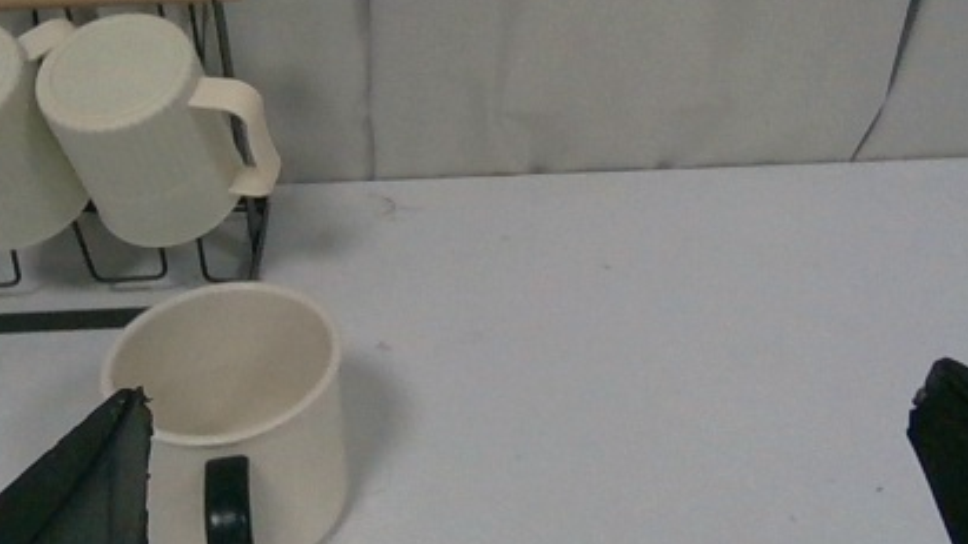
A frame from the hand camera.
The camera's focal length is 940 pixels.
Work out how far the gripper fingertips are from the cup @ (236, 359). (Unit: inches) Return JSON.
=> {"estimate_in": 13.4}
